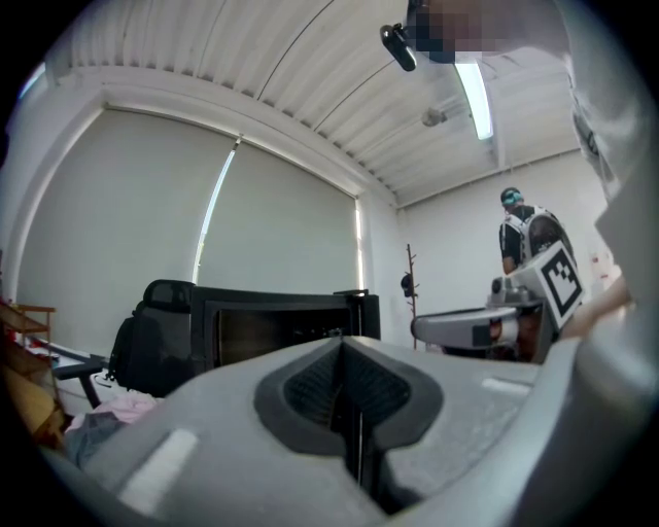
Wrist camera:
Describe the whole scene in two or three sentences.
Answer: This is a fisheye view from low down in a white-walled room with a ribbed ceiling, a lit strip light and large windows covered by pale blinds. A grey gripper with dark jaws fills the bottom of the view, with a black office chair and a dark rectangular frame behind it. On the right, a person stands in the background near another device with a black and white square marker, and part of another person is close to the camera at the upper right.
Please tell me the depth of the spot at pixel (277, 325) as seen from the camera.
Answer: ~0.58 m
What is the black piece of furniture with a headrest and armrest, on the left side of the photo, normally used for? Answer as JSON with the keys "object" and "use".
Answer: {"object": "office chair", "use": "sitting on, usually while working at a desk"}
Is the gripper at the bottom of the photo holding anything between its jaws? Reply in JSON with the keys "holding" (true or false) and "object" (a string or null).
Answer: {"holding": false, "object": null}
